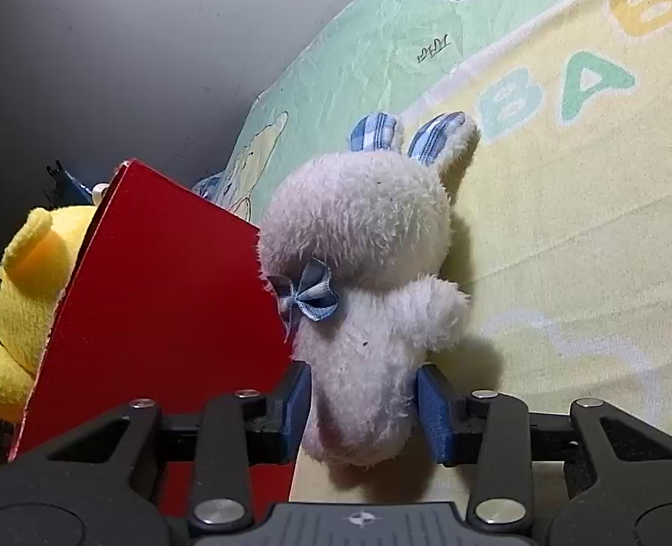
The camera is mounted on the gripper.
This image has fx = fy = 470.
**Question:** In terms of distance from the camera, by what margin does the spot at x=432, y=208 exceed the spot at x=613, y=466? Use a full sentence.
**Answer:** The difference in camera distance, the spot at x=432, y=208 minus the spot at x=613, y=466, is 10.0 cm.

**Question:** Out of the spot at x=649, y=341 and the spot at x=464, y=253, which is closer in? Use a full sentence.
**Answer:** In this photo, of the spot at x=649, y=341 and the spot at x=464, y=253, the one closer to the camera is the spot at x=649, y=341.

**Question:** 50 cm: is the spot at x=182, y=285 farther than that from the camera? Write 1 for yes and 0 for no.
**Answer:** 0

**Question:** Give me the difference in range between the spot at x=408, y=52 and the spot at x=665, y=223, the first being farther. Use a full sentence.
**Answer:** Depth-wise, the spot at x=408, y=52 exceeds the spot at x=665, y=223 by 20.7 cm.

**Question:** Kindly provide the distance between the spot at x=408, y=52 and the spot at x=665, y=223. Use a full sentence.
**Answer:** The segment joining the spot at x=408, y=52 and the spot at x=665, y=223 has a length of 25.9 cm.

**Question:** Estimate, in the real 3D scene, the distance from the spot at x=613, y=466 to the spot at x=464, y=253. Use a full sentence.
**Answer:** Taking depth into account, the spot at x=613, y=466 and the spot at x=464, y=253 are 13.9 cm apart.

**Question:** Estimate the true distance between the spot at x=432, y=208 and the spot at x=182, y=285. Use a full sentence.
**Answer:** A string stretched from the spot at x=432, y=208 to the spot at x=182, y=285 would measure 11.9 cm.

